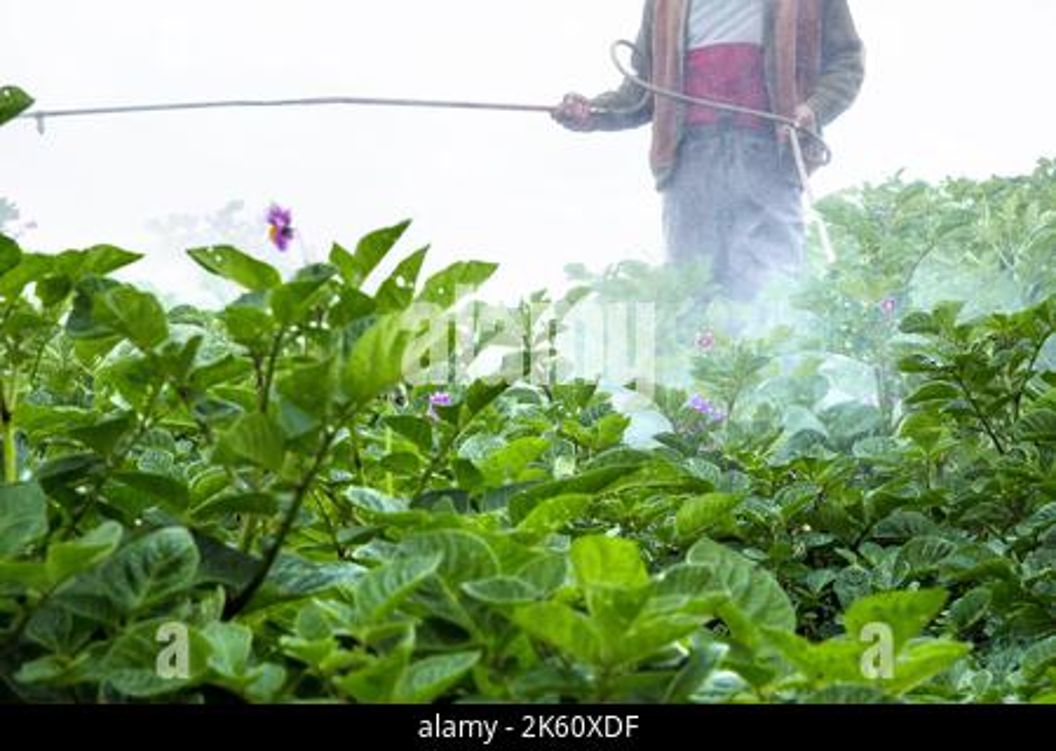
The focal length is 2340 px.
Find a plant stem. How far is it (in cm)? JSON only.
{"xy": [282, 531], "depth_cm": 231.1}
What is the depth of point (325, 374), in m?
2.306
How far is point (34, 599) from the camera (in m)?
2.304
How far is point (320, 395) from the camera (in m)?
2.312
